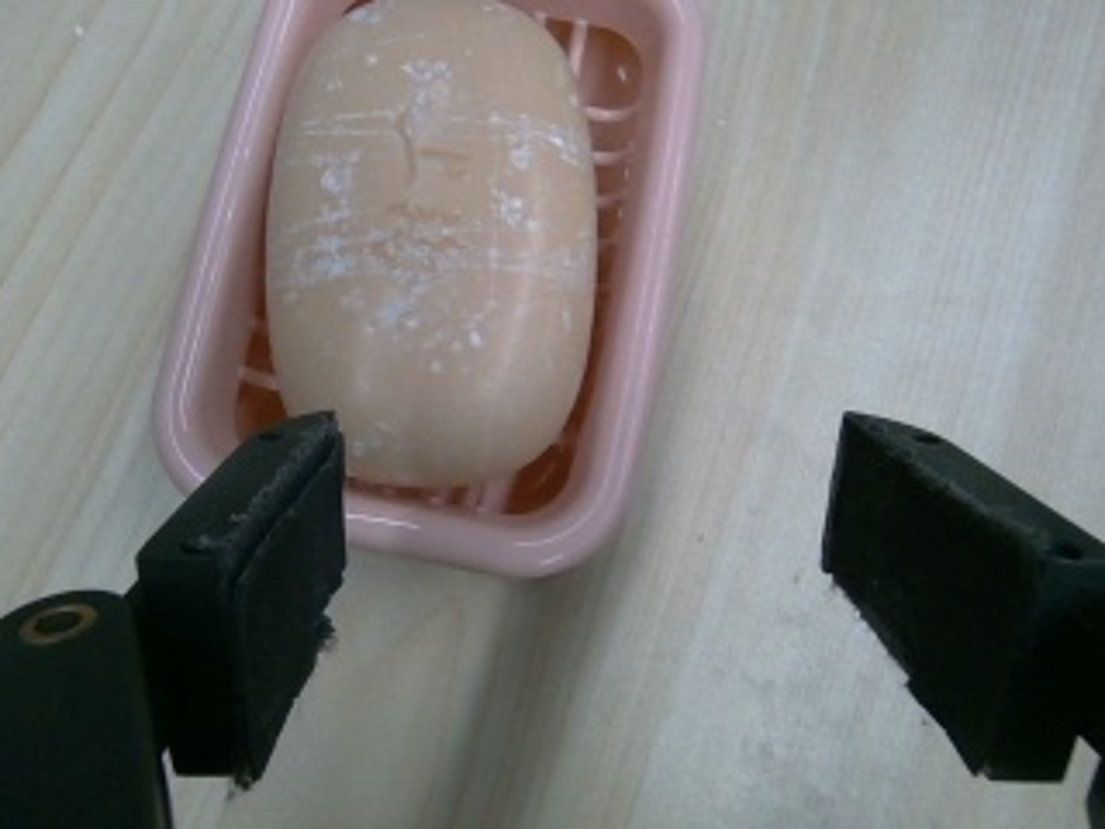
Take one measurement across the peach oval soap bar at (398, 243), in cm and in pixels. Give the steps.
Real span ≈ 5.6 cm
Opposite edges: (267, 243), (595, 243)
Span in the image = 595 - 267 = 328 px
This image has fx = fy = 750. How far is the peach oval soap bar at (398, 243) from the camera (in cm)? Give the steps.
Depth = focal length * real span / span in the image = 750 * 5.6 / 328 = 12.8 cm
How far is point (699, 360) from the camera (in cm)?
16.4
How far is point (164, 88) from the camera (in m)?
0.176
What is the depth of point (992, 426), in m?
0.162
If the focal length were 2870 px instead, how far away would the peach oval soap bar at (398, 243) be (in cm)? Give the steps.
Depth = focal length * real span / span in the image = 2870 * 5.6 / 328 = 49.0 cm
